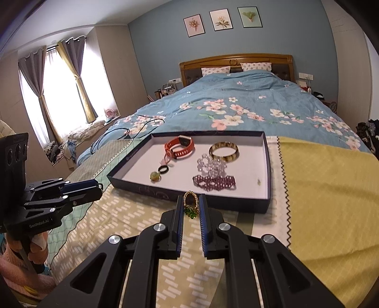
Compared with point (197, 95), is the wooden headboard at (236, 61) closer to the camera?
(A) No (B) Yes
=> (A)
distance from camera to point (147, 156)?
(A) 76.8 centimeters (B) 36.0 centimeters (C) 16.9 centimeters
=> (B)
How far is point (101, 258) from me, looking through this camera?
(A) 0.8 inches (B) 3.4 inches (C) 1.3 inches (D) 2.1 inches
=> (D)
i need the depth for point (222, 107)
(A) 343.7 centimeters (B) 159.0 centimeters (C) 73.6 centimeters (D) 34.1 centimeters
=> (C)
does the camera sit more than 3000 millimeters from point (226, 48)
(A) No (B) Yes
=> (A)
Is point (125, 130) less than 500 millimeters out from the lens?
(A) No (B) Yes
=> (A)
